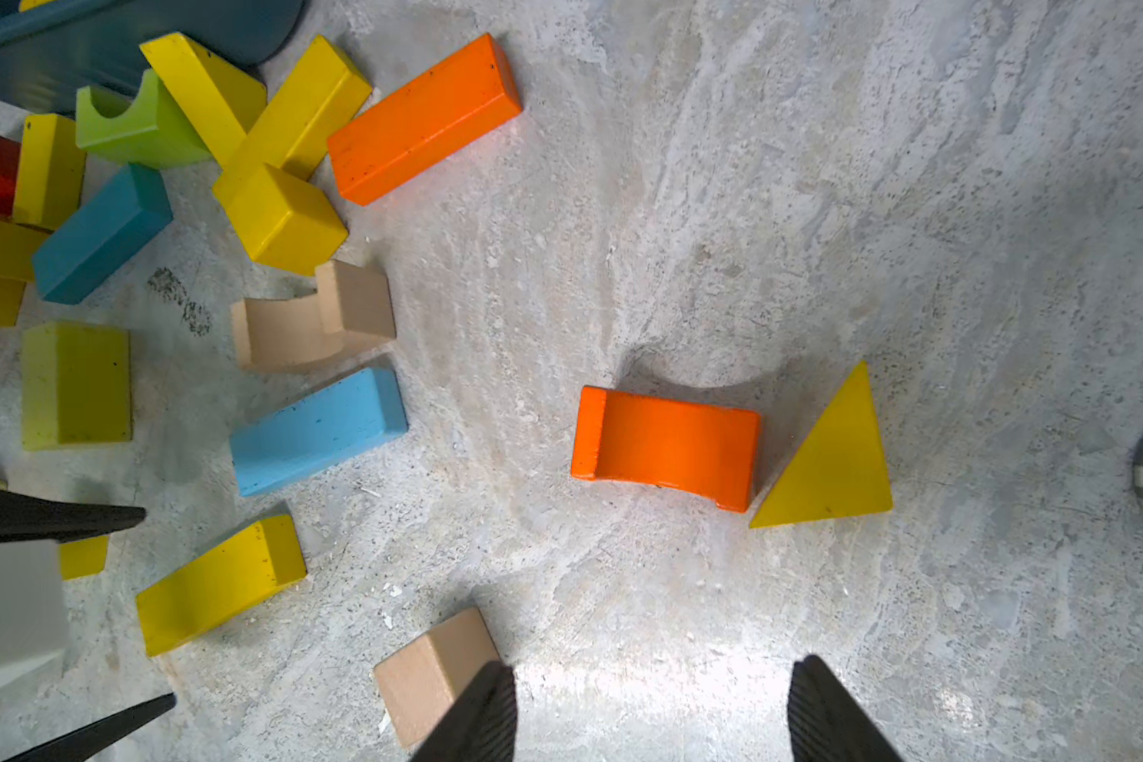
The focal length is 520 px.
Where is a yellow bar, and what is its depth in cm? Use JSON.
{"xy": [250, 567], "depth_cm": 23.1}
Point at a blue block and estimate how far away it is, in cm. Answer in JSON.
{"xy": [112, 227], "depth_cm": 27.5}
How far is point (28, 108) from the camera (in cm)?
30.1
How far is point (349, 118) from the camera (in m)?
0.248
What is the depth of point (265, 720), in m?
0.241
